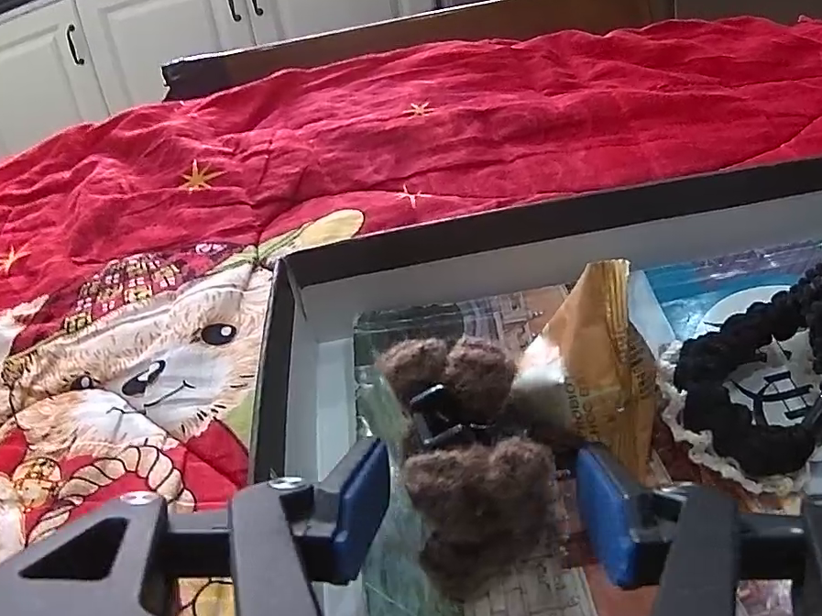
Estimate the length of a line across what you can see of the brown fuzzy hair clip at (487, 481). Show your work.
Physical size ≈ 5.7 cm
Opposite edges: (457, 342), (507, 570)
Apparent size = sqrt((507 - 457)^2 + (570 - 342)^2) = 233 px
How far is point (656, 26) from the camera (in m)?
0.47
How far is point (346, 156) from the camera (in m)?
0.36
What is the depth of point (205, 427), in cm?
21.6
